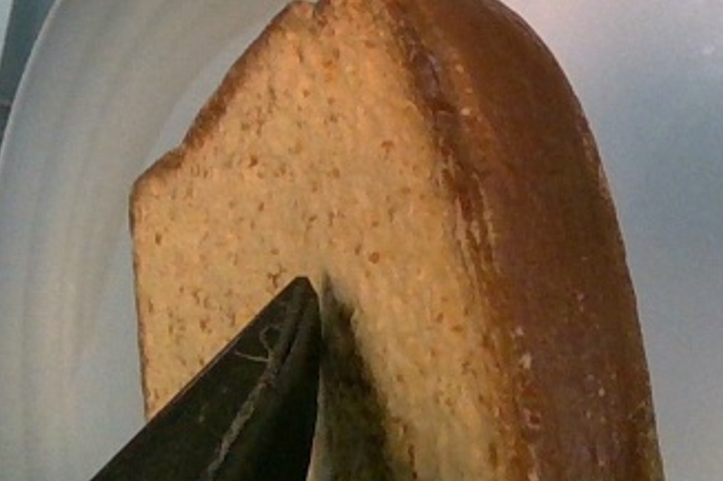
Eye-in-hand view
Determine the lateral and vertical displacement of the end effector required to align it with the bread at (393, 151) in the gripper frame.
17 mm to the left, then 18 mm up.
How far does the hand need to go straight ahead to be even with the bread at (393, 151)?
5 mm.
